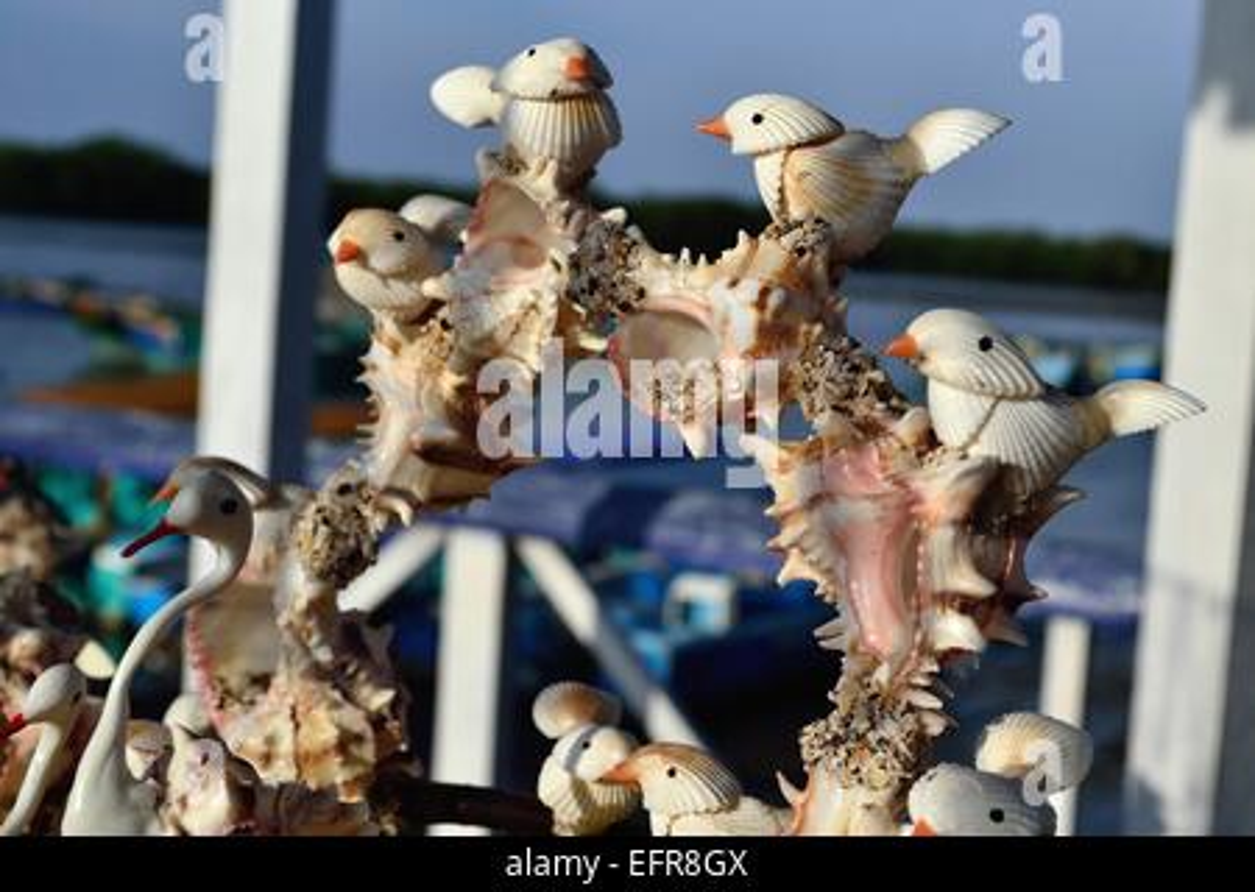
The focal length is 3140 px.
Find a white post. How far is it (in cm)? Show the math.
Position in the image: (469, 659)
Endpoints: (458, 832), (478, 531)
Apparent span = sqrt((478 - 458)^2 + (832 - 531)^2) = 302 px
Physical span ≈ 45.0 cm
Depth = focal length * physical span / apparent span = 3140 * 45.0 / 302 = 467.9 cm
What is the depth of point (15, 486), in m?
3.07
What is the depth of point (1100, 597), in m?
4.50
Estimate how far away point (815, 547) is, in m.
2.44
